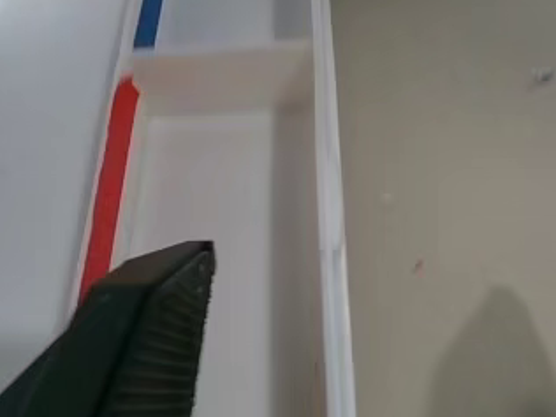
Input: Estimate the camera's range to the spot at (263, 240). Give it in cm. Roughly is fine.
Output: About 14 cm from the camera.
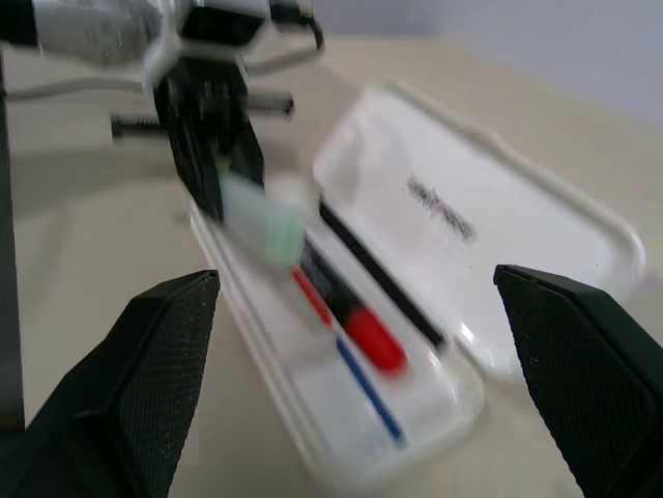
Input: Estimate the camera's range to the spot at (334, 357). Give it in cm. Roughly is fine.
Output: About 20 cm from the camera.
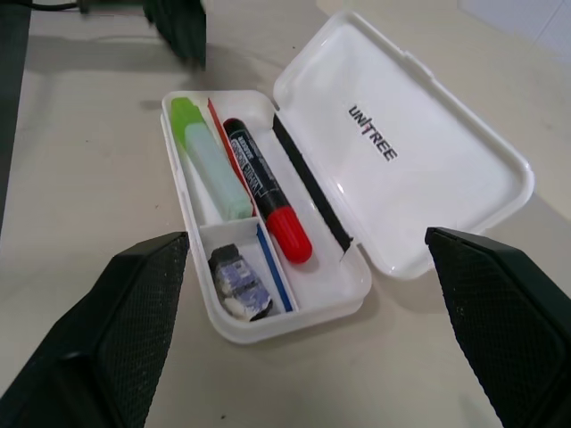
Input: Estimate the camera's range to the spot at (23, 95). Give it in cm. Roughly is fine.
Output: About 26 cm from the camera.
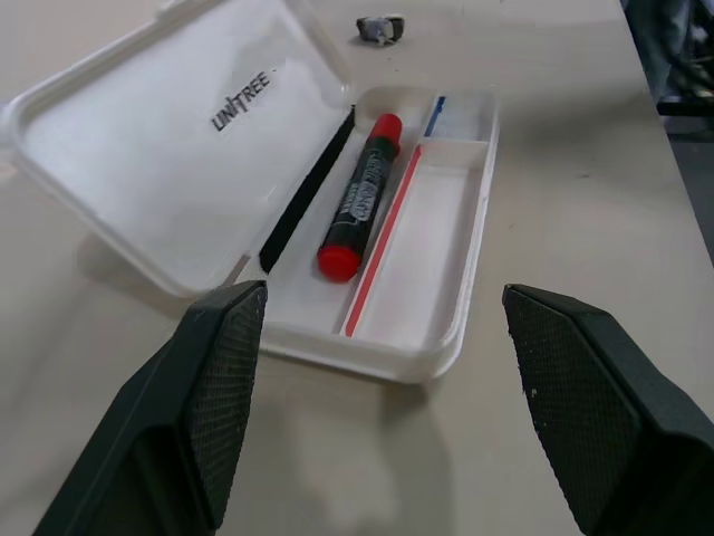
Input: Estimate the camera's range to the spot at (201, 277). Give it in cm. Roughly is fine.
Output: About 17 cm from the camera.
